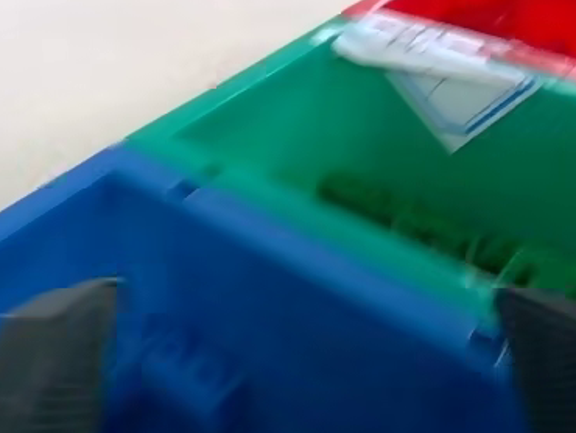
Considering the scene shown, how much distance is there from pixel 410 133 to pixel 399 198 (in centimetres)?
2.7

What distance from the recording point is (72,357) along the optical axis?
76mm

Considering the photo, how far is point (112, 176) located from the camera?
0.17 metres

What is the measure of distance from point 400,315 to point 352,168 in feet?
0.43

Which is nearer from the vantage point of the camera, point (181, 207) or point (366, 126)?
point (181, 207)

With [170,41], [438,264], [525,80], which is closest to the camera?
[438,264]

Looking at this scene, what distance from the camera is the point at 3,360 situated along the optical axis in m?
0.07

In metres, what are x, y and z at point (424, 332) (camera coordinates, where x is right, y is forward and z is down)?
(0.029, 0.131, 0.025)

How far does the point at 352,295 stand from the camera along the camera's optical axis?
0.14 metres

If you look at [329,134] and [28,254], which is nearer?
[28,254]

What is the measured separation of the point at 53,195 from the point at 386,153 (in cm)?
14.0

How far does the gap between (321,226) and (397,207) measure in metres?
0.10

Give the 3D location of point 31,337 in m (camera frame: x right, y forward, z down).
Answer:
(-0.032, 0.074, 0.015)

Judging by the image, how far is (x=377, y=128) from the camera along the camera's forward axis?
252mm

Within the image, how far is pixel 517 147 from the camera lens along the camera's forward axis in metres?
0.23

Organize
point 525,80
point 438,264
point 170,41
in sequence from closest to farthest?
1. point 438,264
2. point 525,80
3. point 170,41

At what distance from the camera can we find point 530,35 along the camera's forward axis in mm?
338

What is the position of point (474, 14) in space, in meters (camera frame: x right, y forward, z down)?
(0.101, 0.346, -0.109)

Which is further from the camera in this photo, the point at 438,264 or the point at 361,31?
the point at 361,31

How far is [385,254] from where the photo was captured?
15.0 centimetres

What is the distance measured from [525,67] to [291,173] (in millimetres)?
93

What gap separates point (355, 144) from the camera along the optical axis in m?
0.26

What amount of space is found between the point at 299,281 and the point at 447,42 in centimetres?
13.6
